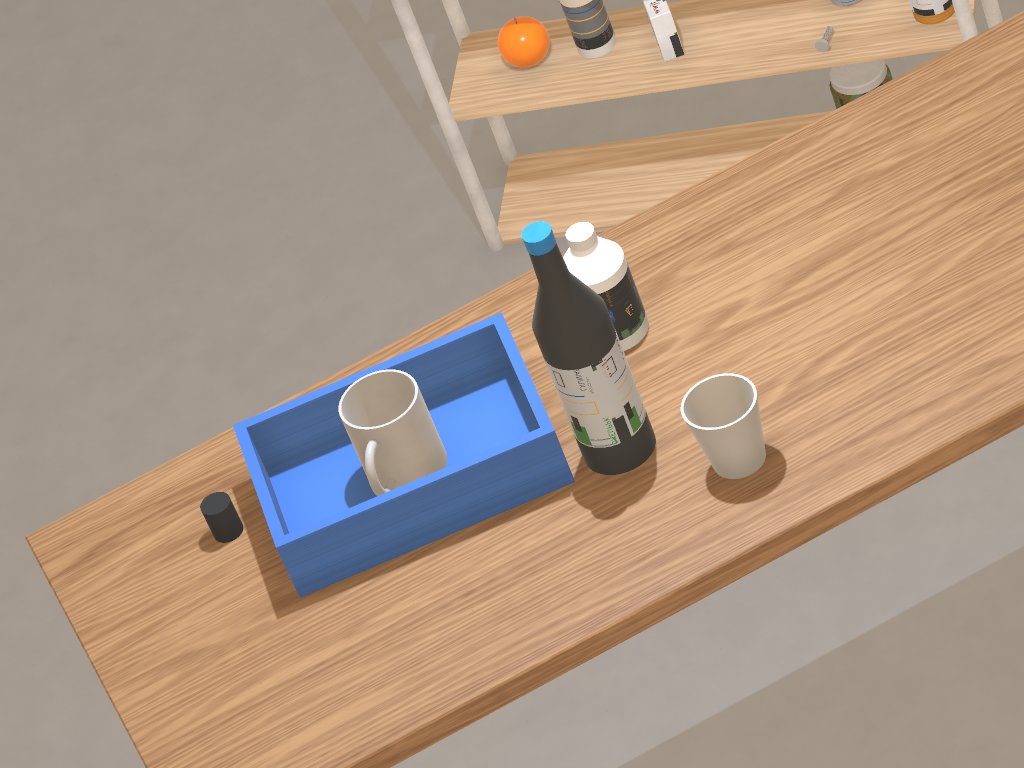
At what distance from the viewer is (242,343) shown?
571.9cm

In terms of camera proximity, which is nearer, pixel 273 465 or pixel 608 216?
pixel 273 465

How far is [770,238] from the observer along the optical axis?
4.316 metres

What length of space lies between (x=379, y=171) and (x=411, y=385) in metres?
1.758

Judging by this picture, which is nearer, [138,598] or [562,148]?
[138,598]

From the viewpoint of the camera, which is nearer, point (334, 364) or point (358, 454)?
point (358, 454)

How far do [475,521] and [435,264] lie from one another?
1.616m

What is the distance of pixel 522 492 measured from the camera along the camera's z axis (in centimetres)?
412.8

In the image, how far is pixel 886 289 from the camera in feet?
13.807

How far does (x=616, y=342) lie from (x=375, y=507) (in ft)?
0.957

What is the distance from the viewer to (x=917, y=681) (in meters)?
4.911

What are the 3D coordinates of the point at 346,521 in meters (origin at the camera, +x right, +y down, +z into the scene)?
(-0.164, 0.137, 4.088)

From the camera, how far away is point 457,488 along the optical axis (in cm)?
410.1

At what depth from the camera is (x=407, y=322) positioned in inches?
222.41

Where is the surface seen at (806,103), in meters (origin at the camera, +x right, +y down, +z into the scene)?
(0.410, -0.391, 5.737)

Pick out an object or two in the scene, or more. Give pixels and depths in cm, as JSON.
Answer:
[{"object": "cup", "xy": [726, 423], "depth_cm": 409.7}]

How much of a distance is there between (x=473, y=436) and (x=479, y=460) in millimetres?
138

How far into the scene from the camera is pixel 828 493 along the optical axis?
13.200ft
